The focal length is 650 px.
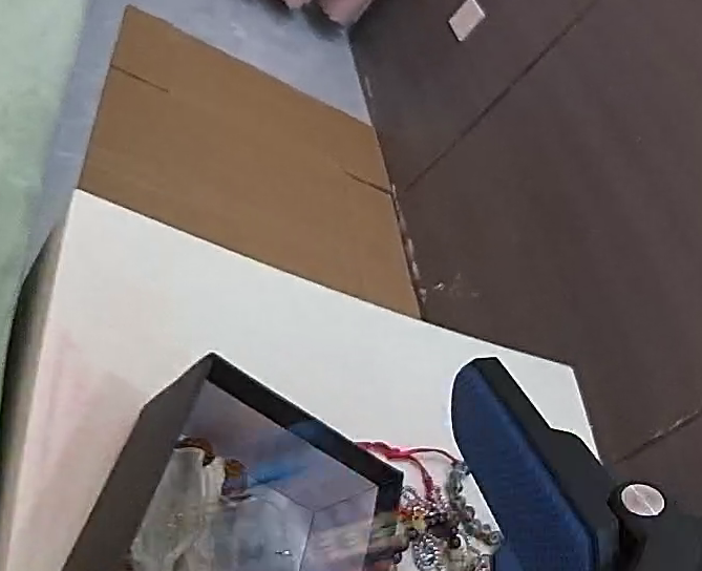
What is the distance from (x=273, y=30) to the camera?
1.56m

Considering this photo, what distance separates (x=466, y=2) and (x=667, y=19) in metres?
0.57

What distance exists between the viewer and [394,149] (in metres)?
1.49

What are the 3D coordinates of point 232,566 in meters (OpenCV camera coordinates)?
(-0.040, 0.109, 0.230)

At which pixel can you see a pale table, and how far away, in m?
(207, 294), 0.336 m

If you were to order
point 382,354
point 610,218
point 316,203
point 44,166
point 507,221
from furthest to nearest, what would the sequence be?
point 316,203
point 507,221
point 610,218
point 382,354
point 44,166

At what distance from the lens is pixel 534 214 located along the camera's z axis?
3.609ft

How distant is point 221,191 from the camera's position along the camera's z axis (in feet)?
3.57

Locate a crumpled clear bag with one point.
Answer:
(179, 546)

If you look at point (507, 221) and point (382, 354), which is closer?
point (382, 354)

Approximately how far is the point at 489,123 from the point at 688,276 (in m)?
0.56

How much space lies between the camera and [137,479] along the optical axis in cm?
21.4

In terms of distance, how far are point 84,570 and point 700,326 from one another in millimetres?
831

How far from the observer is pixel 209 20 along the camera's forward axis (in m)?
1.38

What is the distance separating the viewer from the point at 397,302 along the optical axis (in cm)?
123.0

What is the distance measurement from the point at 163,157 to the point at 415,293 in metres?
0.56

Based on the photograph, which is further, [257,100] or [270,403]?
[257,100]

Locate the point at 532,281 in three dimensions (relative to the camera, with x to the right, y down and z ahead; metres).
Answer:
(0.307, 0.001, 1.065)

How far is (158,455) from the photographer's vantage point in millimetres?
213
